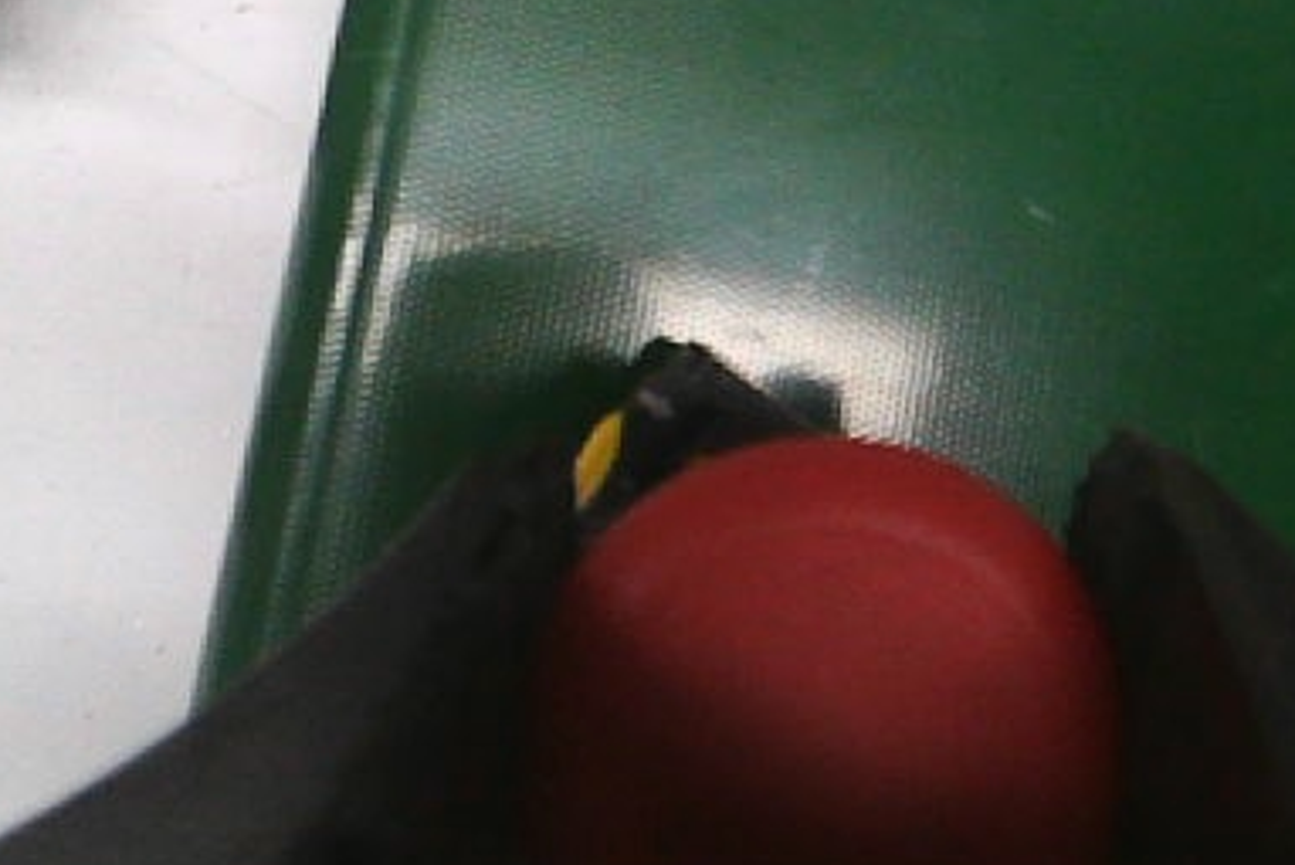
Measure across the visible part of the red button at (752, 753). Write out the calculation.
Physical size ~ 3.6 cm
Edge pixels: (533, 753), (1113, 753)
Size in pixels = 1113 - 533 = 580 px
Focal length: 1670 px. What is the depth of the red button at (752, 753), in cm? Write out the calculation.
Distance from the camera = focal length * physical size / size in pixels = 1670 * 3.6 / 580 = 10.4 cm
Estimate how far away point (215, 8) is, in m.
0.241
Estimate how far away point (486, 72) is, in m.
0.179
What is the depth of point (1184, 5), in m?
0.194
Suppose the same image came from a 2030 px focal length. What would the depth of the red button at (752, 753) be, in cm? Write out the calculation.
Distance from the camera = focal length * physical size / size in pixels = 2030 * 3.6 / 580 = 12.6 cm
